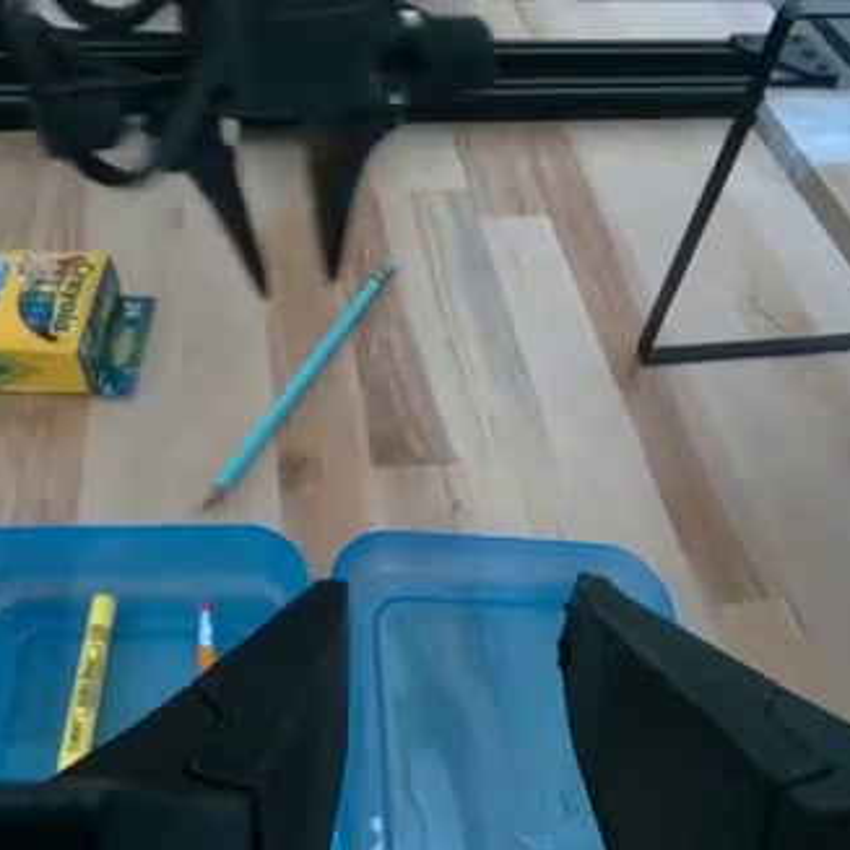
[request] How far is it, along the gripper's heading, from the fingertips to the thin teal stick? Use a full sentence.
[reply] The along-axis distance from the fingertips to the thin teal stick works out to 33.7 centimetres.
[request] Checking alignment with the thin teal stick: does the arm go left or right? Use a full sentence.
[reply] The side of the gripper that the thin teal stick is on is the left.
